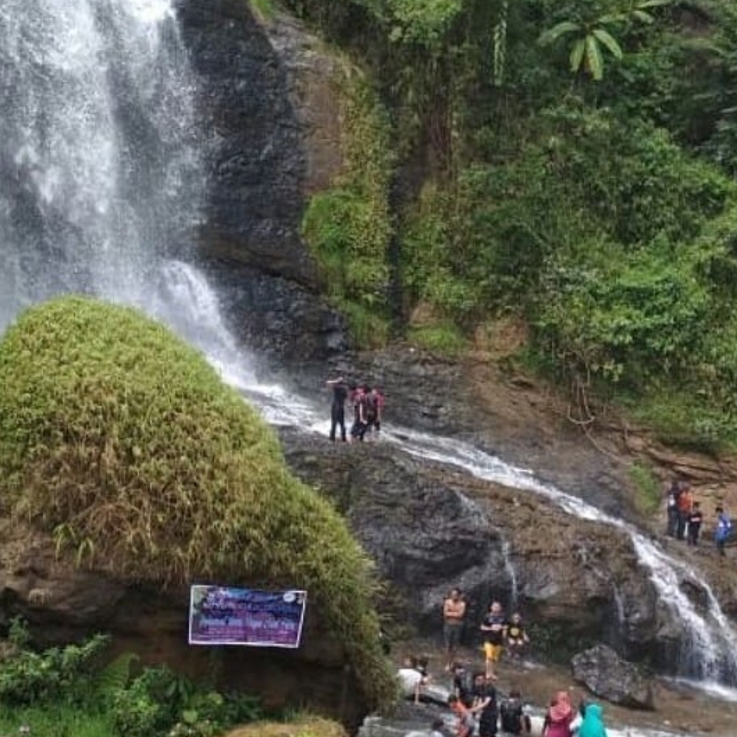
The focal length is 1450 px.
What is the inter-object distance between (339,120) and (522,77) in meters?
4.16

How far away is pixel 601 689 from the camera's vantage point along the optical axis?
19.9 meters

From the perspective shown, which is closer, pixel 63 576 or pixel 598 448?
pixel 63 576

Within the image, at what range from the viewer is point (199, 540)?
1202 centimetres

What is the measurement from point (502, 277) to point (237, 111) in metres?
6.22

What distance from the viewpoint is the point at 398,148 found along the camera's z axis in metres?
30.2

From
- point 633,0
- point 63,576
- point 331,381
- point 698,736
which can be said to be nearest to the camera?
point 63,576

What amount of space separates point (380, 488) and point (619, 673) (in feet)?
14.1

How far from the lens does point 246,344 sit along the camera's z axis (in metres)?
27.1

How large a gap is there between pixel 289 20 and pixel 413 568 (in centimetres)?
1446

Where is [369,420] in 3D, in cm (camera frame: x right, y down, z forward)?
(1, 85, 2365)

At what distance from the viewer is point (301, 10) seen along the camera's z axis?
102 feet

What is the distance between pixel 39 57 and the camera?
26.9 meters

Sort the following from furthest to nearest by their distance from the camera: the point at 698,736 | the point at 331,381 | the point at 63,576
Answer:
1. the point at 331,381
2. the point at 698,736
3. the point at 63,576

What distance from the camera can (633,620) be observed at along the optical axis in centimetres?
2121

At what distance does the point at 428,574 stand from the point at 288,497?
826cm

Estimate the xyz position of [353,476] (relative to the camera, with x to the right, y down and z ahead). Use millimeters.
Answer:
(-215, 1586, 21293)

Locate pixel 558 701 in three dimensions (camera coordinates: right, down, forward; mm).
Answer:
(2091, 3669, 15923)

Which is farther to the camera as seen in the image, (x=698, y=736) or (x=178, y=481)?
(x=698, y=736)

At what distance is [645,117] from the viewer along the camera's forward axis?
32240mm

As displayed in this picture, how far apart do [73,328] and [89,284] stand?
1316 centimetres

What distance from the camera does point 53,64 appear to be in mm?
27026

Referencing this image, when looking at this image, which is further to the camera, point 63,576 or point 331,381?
point 331,381
